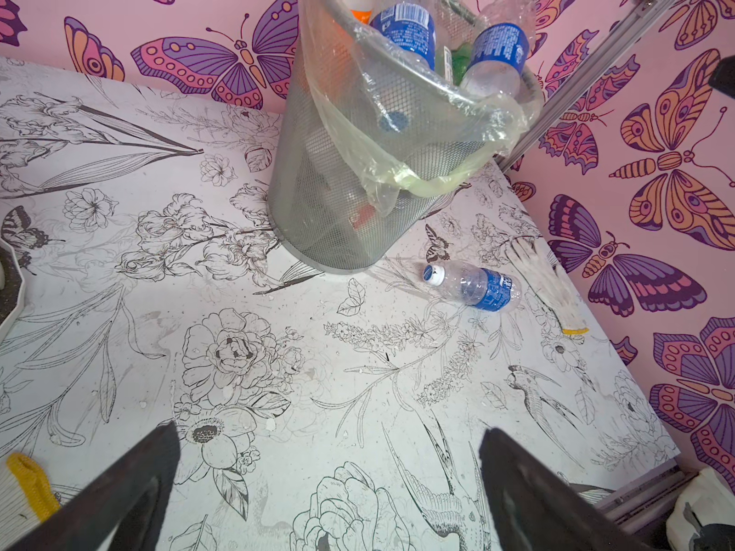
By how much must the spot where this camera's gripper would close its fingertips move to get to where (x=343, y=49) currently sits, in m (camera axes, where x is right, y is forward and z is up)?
(-0.008, 0.141, 0.213)

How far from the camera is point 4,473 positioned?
219 millimetres

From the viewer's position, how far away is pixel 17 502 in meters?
0.212

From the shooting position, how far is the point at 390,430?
39.2 cm

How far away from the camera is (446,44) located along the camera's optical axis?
402 mm

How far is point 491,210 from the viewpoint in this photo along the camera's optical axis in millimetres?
765

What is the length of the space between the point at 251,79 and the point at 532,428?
2.359 feet

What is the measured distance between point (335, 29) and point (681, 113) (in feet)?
2.427

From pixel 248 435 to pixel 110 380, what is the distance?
0.483 feet

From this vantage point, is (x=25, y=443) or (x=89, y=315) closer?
(x=25, y=443)

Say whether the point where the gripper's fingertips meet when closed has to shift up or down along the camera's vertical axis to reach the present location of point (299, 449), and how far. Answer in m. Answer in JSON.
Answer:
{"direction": "down", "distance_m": 0.129}

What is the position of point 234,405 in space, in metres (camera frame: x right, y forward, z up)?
(-0.146, 0.323, -0.132)

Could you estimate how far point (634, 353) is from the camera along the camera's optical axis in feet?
2.356

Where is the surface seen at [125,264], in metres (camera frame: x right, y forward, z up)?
(-0.289, 0.335, 0.012)

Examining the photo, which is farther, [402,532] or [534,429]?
[534,429]

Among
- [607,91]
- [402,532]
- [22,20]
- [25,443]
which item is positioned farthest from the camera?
[607,91]

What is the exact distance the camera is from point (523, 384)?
1.756ft

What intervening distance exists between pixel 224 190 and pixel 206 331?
215mm

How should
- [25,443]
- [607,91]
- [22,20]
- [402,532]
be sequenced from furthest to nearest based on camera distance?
[607,91]
[22,20]
[402,532]
[25,443]

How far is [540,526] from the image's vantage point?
0.082 meters

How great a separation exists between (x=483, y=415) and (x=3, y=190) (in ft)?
2.198

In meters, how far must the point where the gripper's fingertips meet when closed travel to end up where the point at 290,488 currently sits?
0.277

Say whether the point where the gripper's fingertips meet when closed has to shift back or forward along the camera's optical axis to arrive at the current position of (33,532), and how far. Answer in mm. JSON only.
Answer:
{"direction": "back", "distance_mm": 46}

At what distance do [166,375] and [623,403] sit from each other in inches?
29.51

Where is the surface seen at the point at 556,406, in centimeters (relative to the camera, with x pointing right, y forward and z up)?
(29.8, 54.4, -19.8)

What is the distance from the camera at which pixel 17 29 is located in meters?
0.378

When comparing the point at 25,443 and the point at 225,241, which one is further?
the point at 225,241
